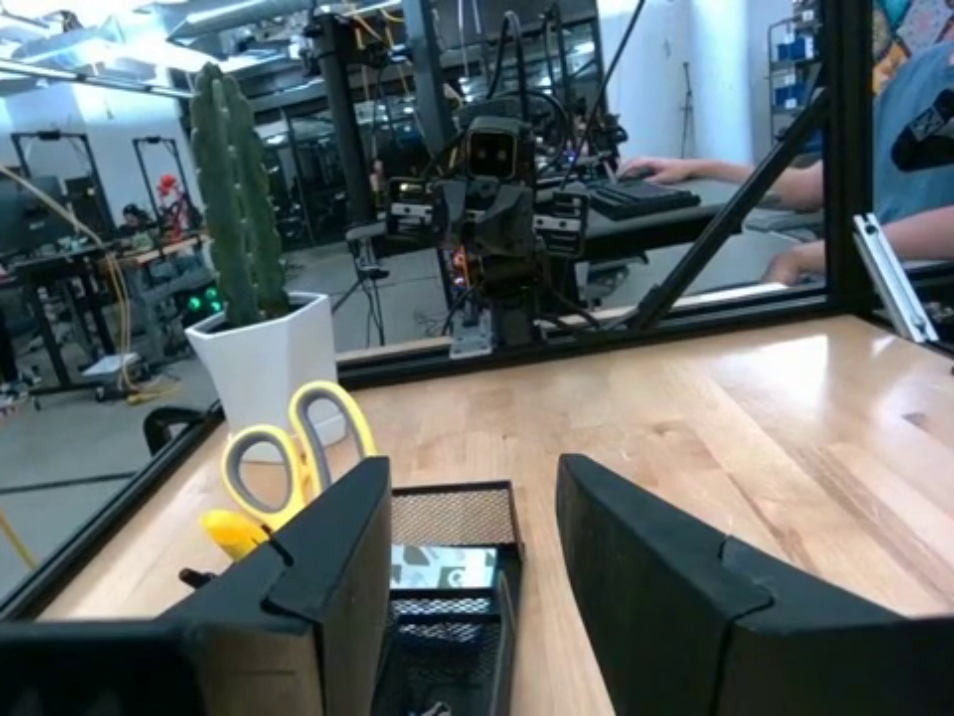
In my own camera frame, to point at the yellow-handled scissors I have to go down.
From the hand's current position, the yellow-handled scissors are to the left.
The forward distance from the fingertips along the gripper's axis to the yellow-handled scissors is thirteen centimetres.
